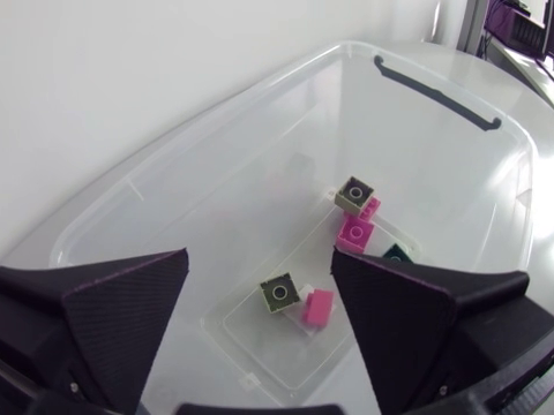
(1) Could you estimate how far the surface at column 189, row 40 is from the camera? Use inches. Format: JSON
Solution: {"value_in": 12.8}
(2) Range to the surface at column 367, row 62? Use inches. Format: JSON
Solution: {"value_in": 7.4}
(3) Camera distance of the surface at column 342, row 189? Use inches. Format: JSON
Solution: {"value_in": 10.6}
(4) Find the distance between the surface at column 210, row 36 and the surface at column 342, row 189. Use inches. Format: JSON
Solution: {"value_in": 12.4}
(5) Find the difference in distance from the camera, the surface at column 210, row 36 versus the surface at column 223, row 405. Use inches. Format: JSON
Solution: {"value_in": 5.7}
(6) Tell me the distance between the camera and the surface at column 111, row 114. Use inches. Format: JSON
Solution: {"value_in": 12.7}
